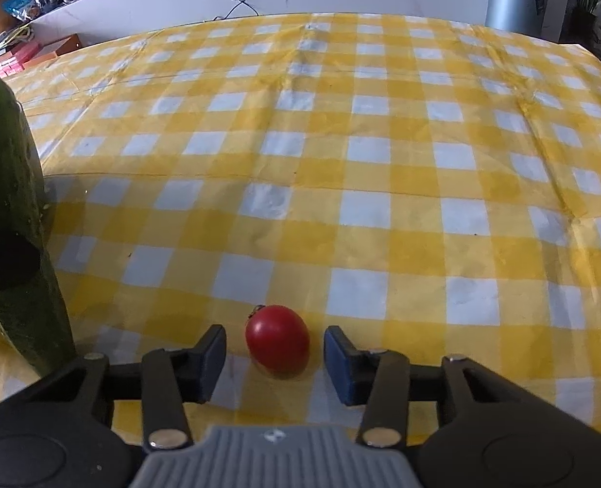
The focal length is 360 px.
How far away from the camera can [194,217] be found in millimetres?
224

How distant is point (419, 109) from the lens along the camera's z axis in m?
0.27

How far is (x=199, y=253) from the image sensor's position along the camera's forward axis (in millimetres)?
207

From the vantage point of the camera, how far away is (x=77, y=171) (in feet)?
0.88

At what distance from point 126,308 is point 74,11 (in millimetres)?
2033

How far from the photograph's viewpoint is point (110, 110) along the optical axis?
0.32 metres

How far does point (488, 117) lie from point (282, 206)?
0.19 meters

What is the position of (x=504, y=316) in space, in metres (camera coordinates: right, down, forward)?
(0.108, 0.038, 0.167)

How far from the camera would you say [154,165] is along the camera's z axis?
0.847 feet

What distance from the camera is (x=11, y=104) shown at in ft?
0.28

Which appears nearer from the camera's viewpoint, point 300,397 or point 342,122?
point 300,397

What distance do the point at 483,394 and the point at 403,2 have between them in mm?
1652

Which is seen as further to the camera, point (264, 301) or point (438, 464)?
point (264, 301)

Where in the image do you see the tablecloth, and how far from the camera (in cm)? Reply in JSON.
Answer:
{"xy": [379, 163], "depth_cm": 23.8}

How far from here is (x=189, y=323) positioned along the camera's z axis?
0.18 metres

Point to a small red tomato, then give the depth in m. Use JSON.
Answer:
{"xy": [278, 341], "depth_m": 0.155}

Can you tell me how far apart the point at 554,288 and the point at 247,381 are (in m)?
0.18

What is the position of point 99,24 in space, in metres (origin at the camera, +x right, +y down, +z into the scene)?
(-1.023, -1.159, 1.435)

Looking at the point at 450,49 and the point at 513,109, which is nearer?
the point at 513,109
